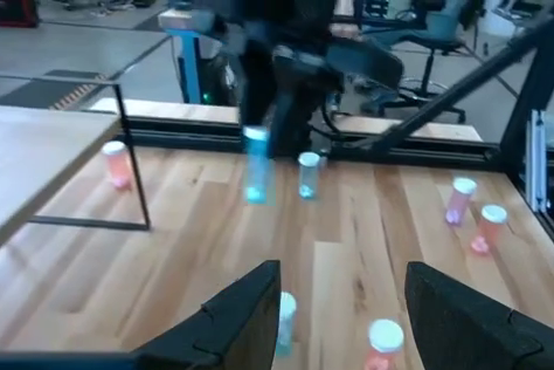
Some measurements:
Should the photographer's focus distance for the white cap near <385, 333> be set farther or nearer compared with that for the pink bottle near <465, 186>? nearer
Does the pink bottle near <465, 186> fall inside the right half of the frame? yes
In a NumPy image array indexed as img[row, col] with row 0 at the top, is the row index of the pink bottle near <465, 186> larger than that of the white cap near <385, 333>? no
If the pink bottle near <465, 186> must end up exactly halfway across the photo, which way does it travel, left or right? left
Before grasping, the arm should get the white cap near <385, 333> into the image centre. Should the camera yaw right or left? right
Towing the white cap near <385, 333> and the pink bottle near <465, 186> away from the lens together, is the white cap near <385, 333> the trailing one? yes
